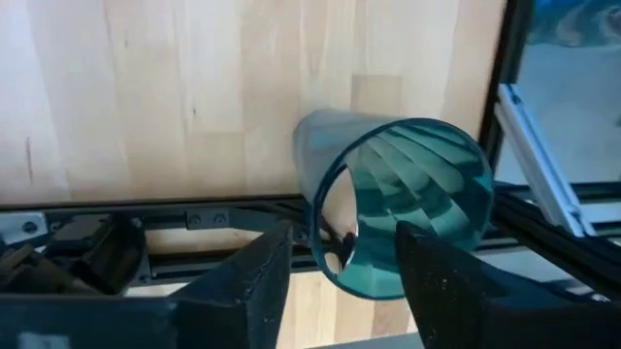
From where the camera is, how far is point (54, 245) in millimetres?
204

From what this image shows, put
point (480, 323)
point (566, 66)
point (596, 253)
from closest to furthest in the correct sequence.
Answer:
point (480, 323) < point (596, 253) < point (566, 66)

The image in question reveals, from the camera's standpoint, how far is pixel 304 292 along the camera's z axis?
0.328 m

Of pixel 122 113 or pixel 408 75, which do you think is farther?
pixel 408 75

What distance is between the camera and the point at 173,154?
262 mm

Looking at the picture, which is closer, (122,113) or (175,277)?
(122,113)

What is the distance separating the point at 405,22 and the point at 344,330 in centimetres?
32.4

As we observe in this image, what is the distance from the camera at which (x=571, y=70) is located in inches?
12.50

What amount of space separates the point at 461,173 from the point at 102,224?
24.9cm

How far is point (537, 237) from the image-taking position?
257 millimetres

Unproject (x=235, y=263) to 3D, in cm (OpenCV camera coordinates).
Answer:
(-1.8, 2.0, 7.3)

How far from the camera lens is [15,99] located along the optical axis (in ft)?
0.741

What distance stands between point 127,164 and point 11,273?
119mm

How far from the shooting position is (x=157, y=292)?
0.294 meters

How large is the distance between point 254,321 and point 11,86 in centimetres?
27.6

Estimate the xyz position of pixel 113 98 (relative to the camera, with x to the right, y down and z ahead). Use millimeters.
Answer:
(-154, -61, 239)

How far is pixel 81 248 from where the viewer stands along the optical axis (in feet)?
0.672
